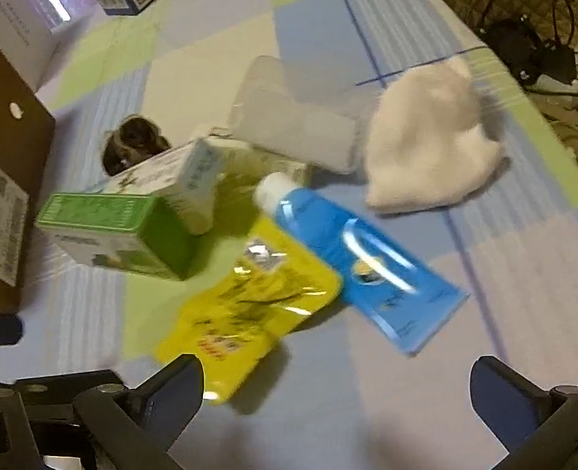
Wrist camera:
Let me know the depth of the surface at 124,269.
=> The depth is 35.4 centimeters.
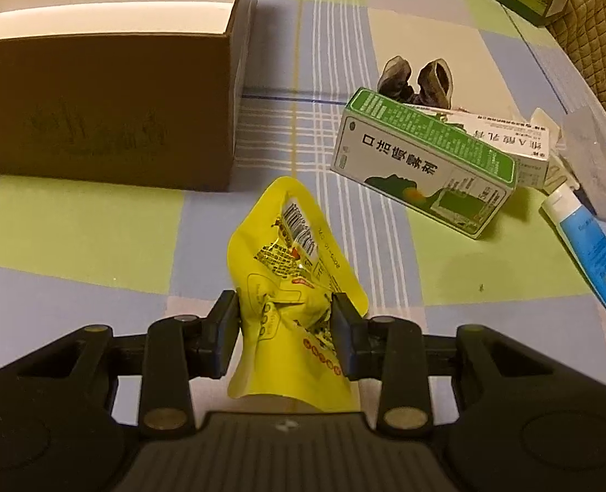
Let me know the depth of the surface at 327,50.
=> The depth is 35.2 centimeters.
